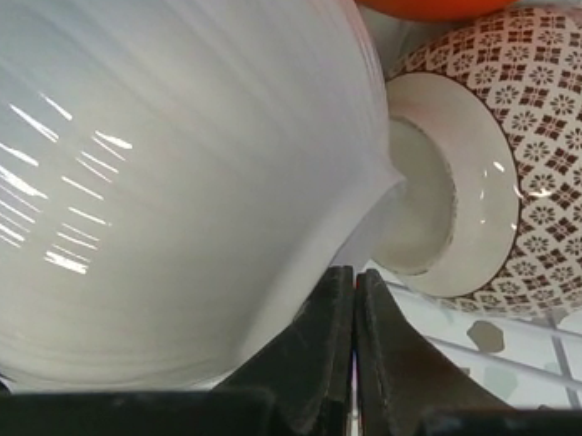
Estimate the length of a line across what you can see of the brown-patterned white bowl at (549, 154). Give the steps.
Real size ≈ 10.4 cm
Edge pixels: (531, 314), (552, 8)
Size in pixels = sqrt((552 - 531)^2 + (314 - 8)^2) = 307 px
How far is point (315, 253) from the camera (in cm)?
12.9
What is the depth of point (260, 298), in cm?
12.4
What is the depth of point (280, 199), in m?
0.122
